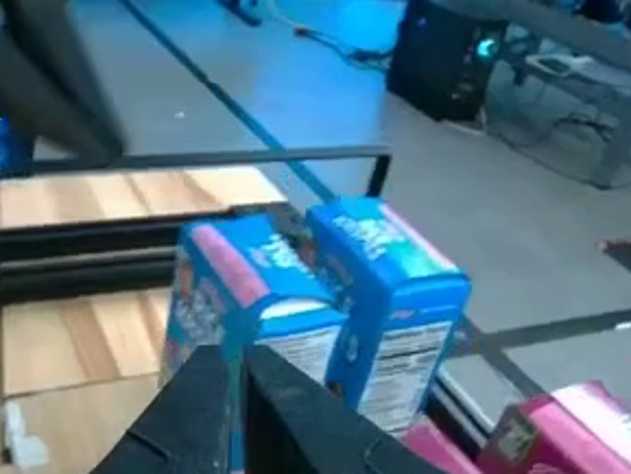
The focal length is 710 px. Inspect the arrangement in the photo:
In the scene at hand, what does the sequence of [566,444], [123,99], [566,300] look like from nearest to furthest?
[566,444], [566,300], [123,99]

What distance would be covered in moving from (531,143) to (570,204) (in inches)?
17.77

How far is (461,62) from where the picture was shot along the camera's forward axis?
3221mm

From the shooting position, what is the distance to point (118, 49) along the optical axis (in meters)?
3.465

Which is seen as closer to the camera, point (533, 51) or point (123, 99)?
point (123, 99)

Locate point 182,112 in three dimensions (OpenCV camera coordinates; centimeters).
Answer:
(-56.0, -52.1, 294.1)

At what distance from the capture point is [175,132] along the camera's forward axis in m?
2.762

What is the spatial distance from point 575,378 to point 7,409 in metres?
1.833

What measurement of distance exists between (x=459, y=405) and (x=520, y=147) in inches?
114.54

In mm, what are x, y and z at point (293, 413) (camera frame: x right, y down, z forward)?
(-3, 20, 80)

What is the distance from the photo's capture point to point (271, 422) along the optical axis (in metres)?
0.081

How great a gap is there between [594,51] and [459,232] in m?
1.211

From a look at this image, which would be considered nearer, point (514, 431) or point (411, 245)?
point (514, 431)

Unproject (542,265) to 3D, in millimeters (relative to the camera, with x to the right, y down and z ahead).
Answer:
(710, 94, 2451)

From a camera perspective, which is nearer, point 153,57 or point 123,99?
point 123,99

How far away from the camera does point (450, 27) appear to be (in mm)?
3247

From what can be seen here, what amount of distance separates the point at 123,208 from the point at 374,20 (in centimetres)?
382.3

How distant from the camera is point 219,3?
173.11 inches

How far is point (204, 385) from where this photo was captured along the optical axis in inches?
3.41

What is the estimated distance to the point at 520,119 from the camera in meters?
3.496

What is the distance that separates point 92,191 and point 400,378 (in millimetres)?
408

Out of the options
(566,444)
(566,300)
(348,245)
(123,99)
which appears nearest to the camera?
(566,444)

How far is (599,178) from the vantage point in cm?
309.3
